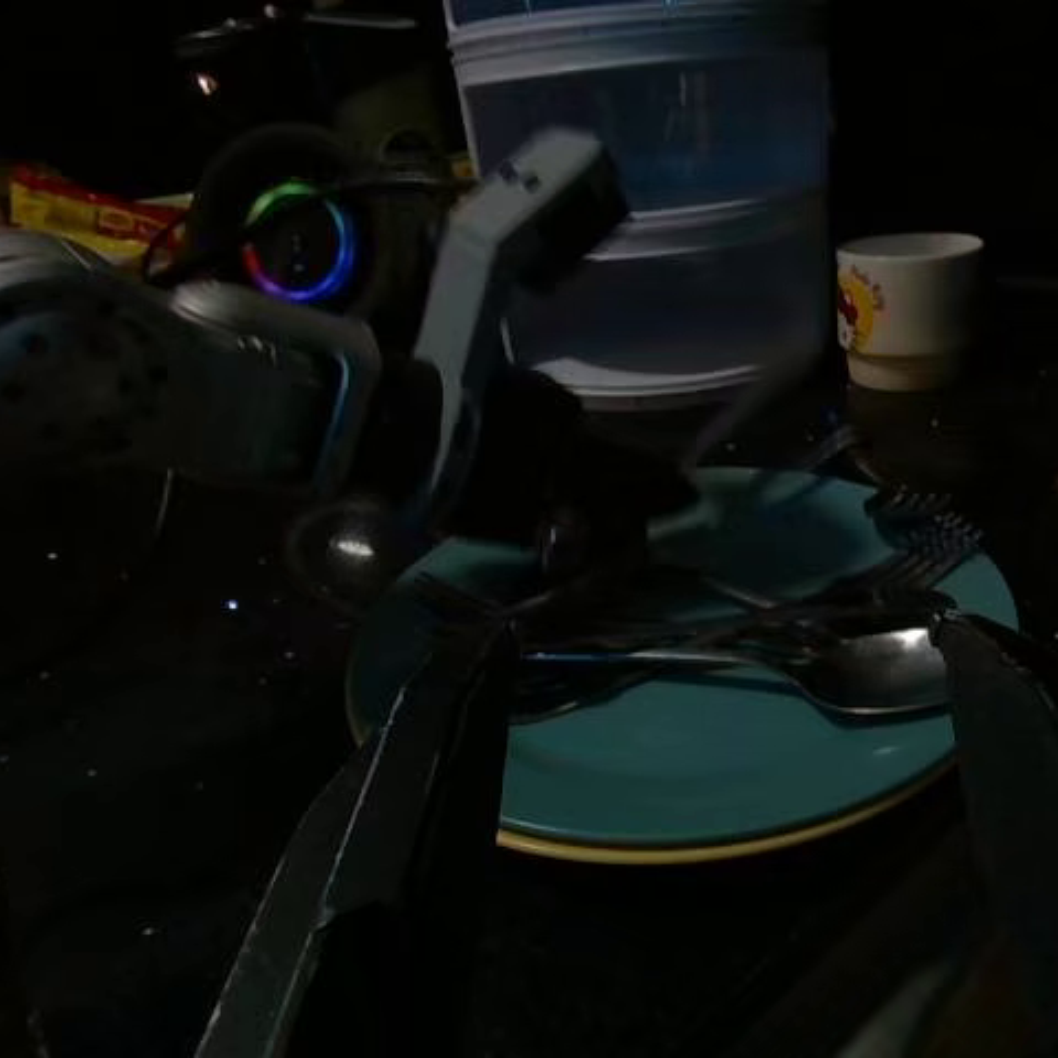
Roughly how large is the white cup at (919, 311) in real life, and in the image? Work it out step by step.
Actual size ≈ 7.8 cm
Edge pixels: (838, 311), (973, 311)
Apparent size = 973 - 838 = 135 px
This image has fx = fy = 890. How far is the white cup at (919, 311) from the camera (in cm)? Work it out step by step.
Distance = focal length * actual size / apparent size = 890 * 7.8 / 135 = 51.4 cm
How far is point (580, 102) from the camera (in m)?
0.501
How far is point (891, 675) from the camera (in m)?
0.257
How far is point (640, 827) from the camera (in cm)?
20.6
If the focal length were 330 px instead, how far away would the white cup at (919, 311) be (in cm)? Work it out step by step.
Distance = focal length * actual size / apparent size = 330 * 7.8 / 135 = 19.1 cm
